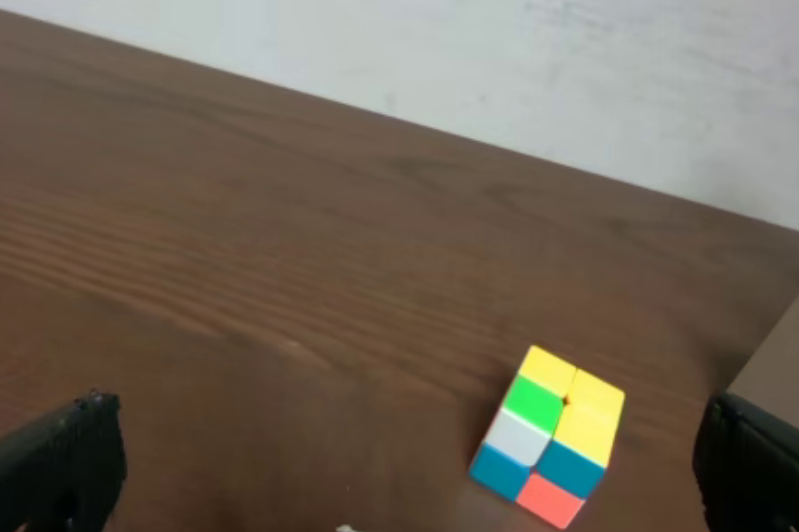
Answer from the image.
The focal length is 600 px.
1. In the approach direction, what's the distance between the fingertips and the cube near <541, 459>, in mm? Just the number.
116
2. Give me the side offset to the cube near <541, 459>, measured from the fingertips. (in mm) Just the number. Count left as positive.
-62
